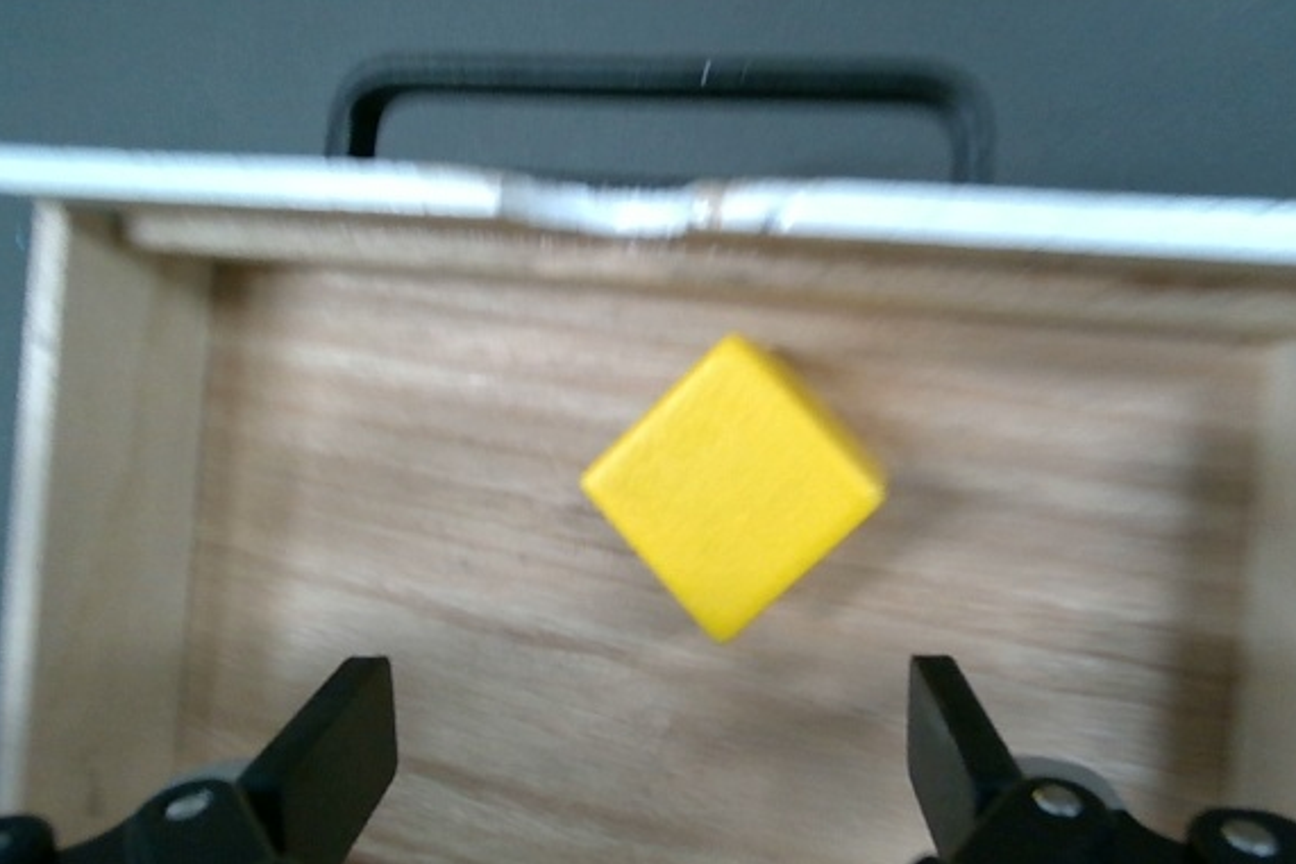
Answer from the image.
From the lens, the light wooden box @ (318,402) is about 26.0 cm away.
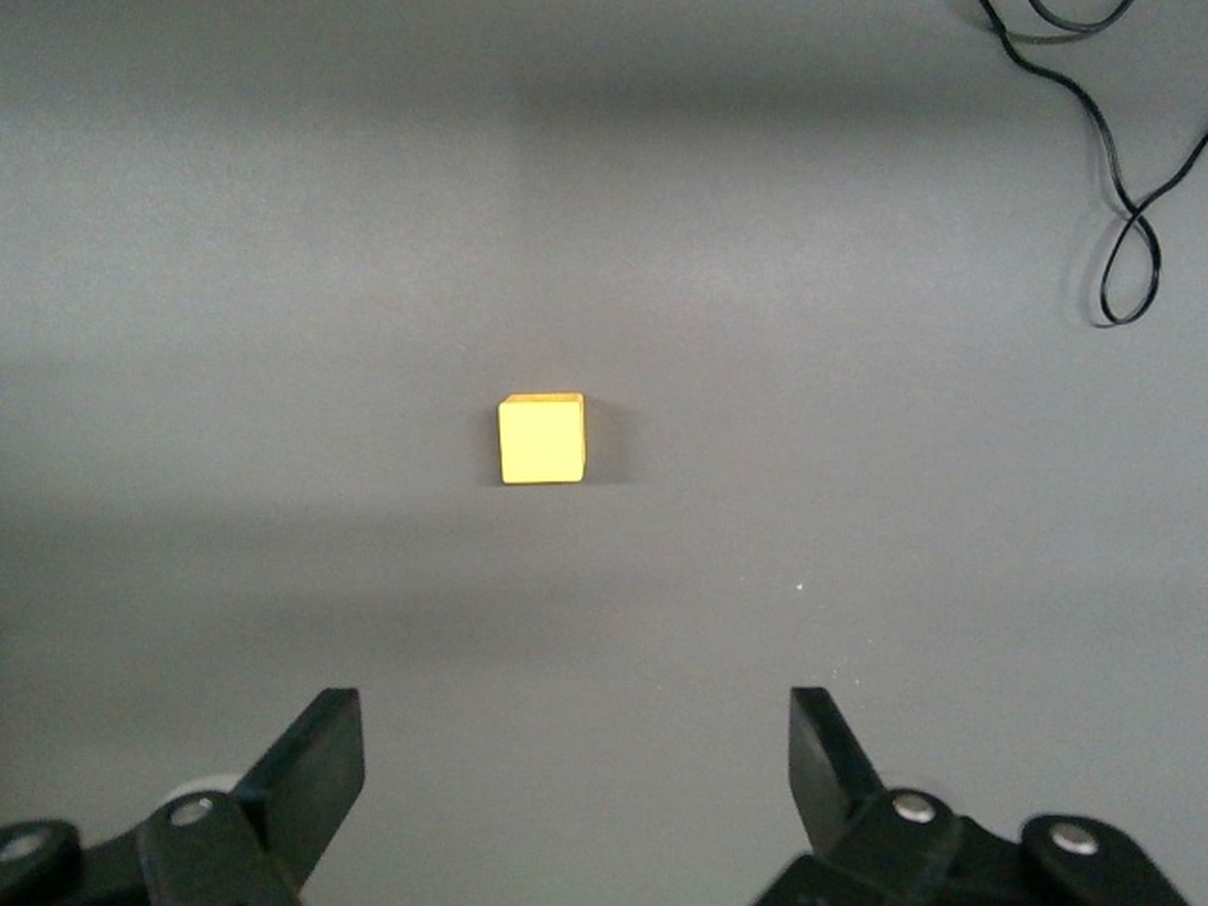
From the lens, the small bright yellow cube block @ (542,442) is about 45.1 cm away.
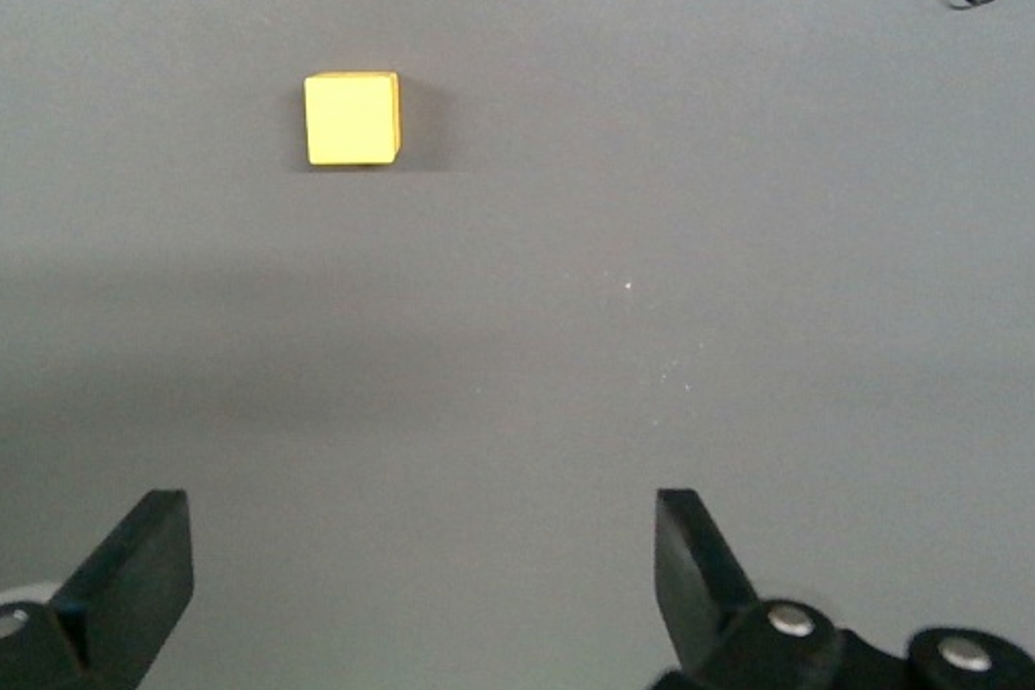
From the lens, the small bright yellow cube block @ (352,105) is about 45.6 cm away.
